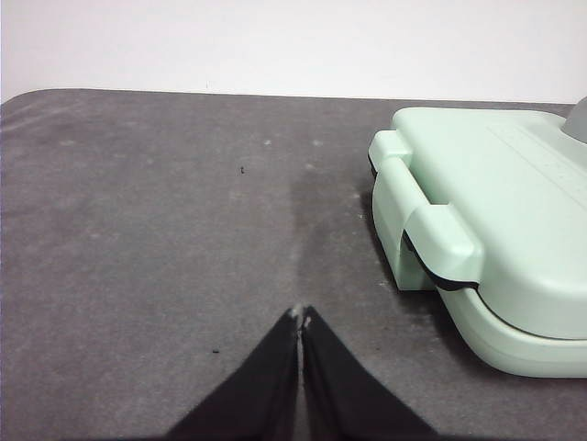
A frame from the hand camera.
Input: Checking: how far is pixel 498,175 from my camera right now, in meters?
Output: 0.276 m
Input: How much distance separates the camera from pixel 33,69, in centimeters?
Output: 64.9 cm
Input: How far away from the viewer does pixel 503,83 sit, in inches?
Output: 28.1 in
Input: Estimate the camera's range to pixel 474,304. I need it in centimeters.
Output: 22.4 cm
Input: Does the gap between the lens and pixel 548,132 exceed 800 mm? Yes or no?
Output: no
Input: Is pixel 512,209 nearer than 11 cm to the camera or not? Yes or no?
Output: no
